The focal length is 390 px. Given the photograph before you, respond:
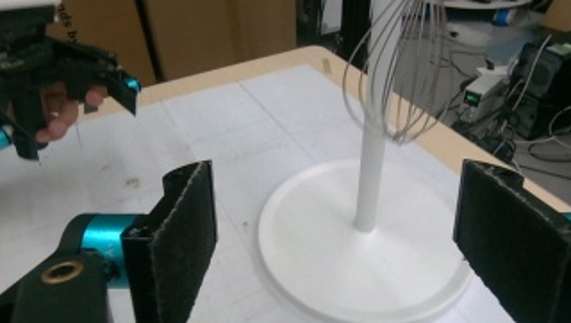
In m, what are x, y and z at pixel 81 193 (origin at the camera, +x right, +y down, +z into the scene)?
(-0.235, 0.037, 0.448)

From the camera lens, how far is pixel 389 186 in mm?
409

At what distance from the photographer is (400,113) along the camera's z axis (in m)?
0.568

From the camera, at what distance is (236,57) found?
6.553 ft

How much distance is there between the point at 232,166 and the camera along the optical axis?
18.59 inches

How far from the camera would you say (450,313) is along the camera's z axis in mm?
308

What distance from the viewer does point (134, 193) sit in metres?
0.442

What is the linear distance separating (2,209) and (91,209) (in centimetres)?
10.4

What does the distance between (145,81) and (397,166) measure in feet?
5.714

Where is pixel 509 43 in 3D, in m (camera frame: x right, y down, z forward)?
(1.332, -0.701, 2.281)

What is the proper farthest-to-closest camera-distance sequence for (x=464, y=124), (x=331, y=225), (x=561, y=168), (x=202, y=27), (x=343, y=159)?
1. (x=202, y=27)
2. (x=464, y=124)
3. (x=561, y=168)
4. (x=343, y=159)
5. (x=331, y=225)

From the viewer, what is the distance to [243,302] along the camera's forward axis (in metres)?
0.323

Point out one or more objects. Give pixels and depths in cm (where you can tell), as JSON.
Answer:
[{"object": "pole", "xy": [372, 173], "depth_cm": 32.5}, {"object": "whisk wires", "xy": [404, 57]}]

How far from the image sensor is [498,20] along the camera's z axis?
253.3cm

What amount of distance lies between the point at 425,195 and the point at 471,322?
13.3 cm

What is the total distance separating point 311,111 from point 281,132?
67mm

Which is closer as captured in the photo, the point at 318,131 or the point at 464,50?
the point at 318,131

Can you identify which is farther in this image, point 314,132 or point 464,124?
point 464,124
